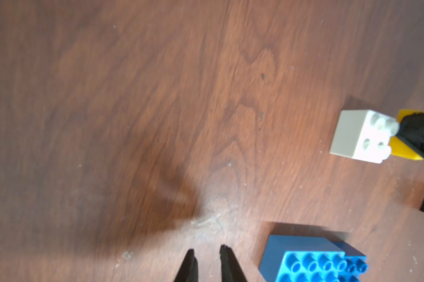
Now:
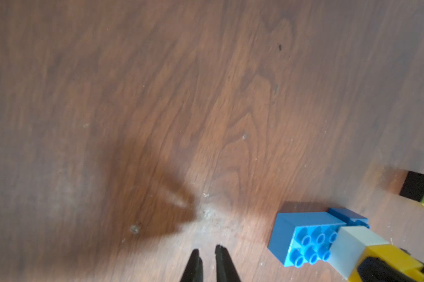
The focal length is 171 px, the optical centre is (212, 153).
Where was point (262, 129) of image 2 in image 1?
[249, 155]
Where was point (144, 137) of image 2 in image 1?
[131, 172]
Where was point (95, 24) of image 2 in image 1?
[83, 81]
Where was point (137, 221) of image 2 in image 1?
[129, 248]
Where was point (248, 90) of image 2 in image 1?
[232, 120]
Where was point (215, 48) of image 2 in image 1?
[195, 86]
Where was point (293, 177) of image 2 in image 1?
[287, 199]
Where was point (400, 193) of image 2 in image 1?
[421, 208]
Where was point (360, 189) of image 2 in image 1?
[368, 207]
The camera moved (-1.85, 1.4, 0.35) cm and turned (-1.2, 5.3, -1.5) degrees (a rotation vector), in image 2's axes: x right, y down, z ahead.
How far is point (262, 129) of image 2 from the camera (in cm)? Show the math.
Same point in image 1: (249, 155)
Lens distortion: small
Corrected for the turn = (249, 155) rotated by (1.2, -5.3, 1.5) degrees = (233, 152)
Disparity in x = 233 − 262 = -29 px
Pixels from centre = 233 − 212 = 21 px
Depth = (focal length × move right − pixels from centre × move ahead) / disparity = (171 × (-1.85) − 21 × 0.35) / (-29) = (-316.35 − 7.35) / (-29) = -323.7 / (-29) = 11.2 cm
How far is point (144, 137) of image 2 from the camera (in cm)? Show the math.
Same point in image 1: (131, 172)
Lens distortion: small
Corrected for the turn = (131, 172) rotated by (1.2, -5.3, 1.5) degrees = (110, 167)
Disparity in x = 110 − 144 = -34 px
Pixels from centre = 110 − 212 = -102 px
Depth = (focal length × move right − pixels from centre × move ahead) / disparity = (171 × (-1.85) − (-102) × 0.35) / (-34) = (-316.35 − (-35.7)) / (-34) = -280.65 / (-34) = 8.3 cm
